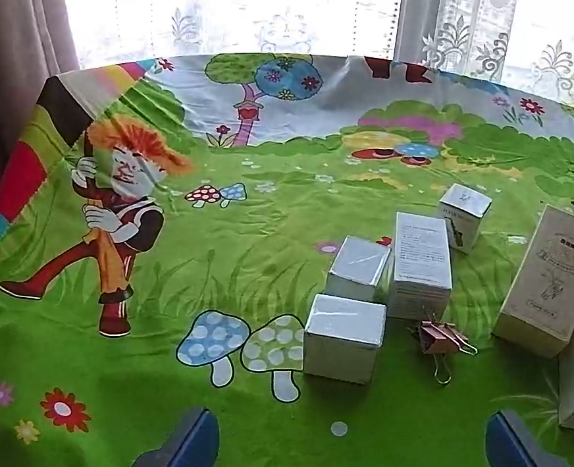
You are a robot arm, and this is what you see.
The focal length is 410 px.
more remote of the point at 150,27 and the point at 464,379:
The point at 150,27
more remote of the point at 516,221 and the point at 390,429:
The point at 516,221
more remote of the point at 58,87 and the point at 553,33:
The point at 553,33
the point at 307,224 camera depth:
369 millimeters
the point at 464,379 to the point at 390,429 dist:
66 millimeters
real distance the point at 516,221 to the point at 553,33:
433 millimeters
